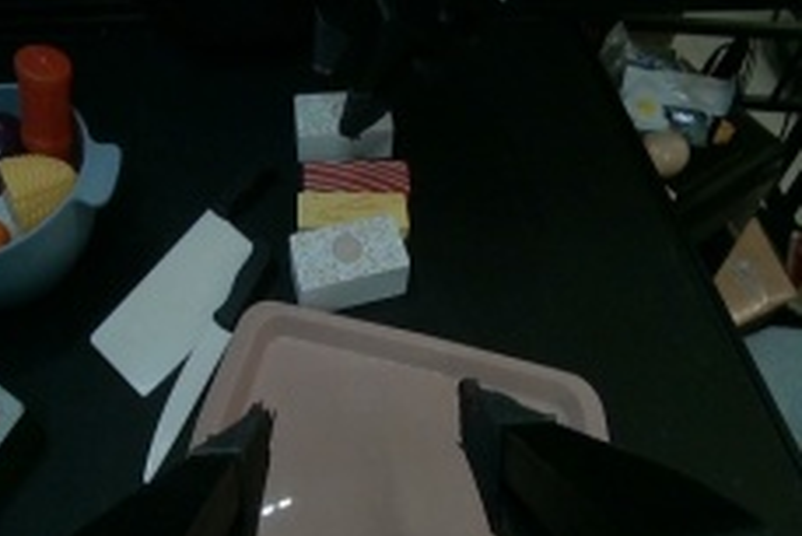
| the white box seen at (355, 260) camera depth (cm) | 36 |
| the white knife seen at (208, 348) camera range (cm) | 34 |
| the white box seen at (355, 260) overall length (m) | 0.07 |
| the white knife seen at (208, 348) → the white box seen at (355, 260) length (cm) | 10 |
